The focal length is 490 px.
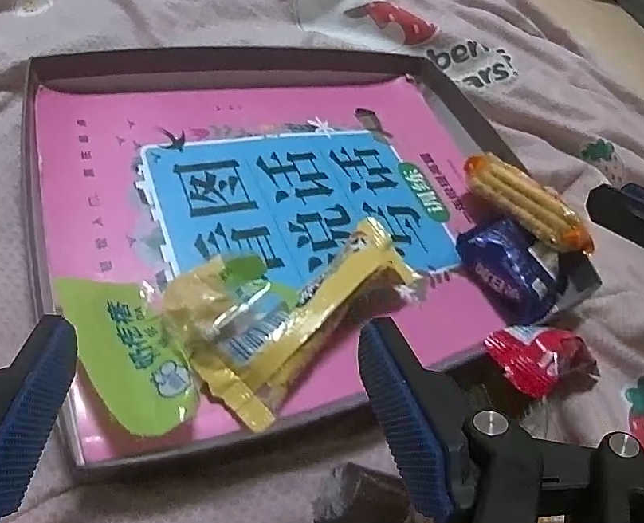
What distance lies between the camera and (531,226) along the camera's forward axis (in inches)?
10.91

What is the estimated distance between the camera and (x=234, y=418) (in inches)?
7.39

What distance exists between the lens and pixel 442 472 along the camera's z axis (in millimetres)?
79

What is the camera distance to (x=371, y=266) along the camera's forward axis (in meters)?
0.218

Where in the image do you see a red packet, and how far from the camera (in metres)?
(536, 359), 0.201 metres

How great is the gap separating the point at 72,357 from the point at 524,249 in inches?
9.69

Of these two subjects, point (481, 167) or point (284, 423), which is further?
point (481, 167)

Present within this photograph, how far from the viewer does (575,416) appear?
0.249 metres

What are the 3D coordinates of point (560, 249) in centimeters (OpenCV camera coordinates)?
(14.6, -0.3, 27.4)

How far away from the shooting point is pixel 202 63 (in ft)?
0.947

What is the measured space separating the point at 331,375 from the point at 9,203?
0.570 ft

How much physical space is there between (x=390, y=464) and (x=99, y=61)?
0.875 ft

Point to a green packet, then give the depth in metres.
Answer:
(127,367), 0.169 metres

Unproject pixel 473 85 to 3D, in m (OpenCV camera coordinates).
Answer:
(0.143, -0.152, 0.411)

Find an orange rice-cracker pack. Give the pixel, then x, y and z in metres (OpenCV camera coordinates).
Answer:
[528, 199], at (0.128, -0.033, 0.282)

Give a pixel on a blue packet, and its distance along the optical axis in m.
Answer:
[508, 271], 0.261 m

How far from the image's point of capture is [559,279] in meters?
0.277

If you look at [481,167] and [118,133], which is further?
[481,167]

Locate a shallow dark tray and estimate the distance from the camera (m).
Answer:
(233,61), 0.298 m

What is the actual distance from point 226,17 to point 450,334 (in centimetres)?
29.7

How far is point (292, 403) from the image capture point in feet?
0.663

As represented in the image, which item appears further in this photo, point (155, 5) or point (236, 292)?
point (155, 5)
